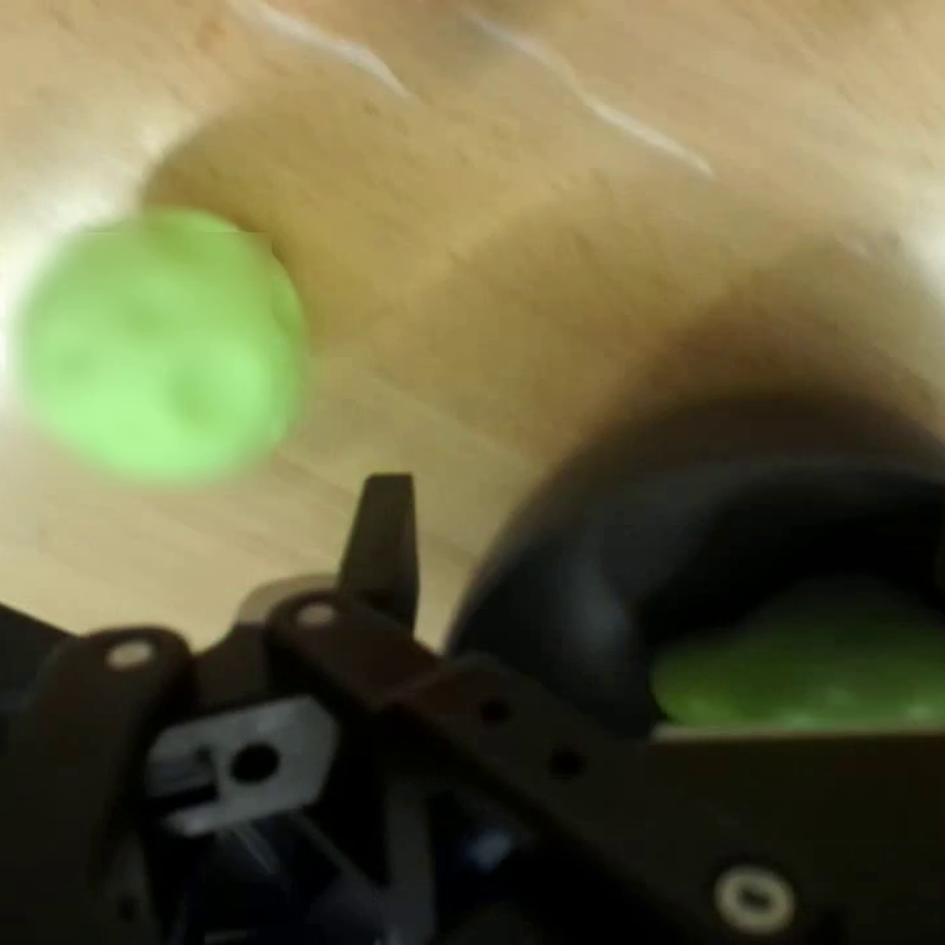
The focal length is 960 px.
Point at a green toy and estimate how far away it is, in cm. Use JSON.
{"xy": [164, 332], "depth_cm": 20.3}
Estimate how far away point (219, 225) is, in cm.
21.8
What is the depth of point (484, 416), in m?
0.276
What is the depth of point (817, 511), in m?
0.267
